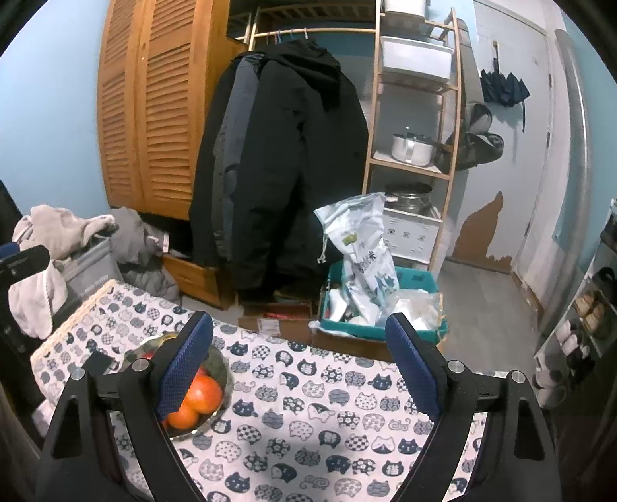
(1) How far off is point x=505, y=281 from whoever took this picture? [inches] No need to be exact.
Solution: Its depth is about 54in.
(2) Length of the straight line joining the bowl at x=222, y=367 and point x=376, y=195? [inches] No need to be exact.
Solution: Straight line: 22in.
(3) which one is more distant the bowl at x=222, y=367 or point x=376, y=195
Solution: Point x=376, y=195 is farther.
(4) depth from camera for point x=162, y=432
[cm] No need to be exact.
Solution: I'd say 4cm.
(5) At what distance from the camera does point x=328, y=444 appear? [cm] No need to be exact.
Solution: It's roughly 32cm from the lens.
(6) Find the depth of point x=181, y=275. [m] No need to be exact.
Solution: Somewhere near 1.01m.
